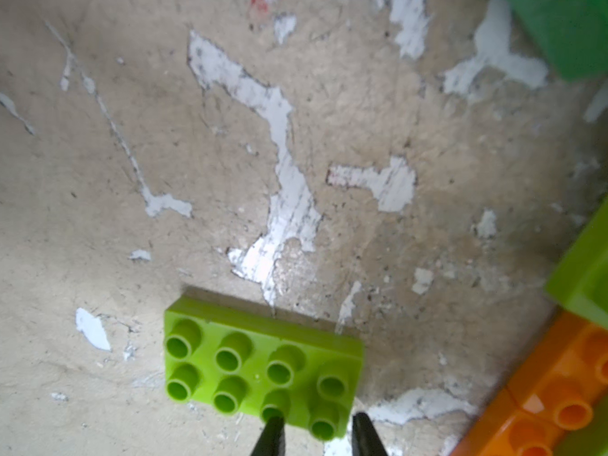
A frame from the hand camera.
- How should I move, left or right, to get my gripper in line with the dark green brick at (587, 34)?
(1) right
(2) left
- (1) right
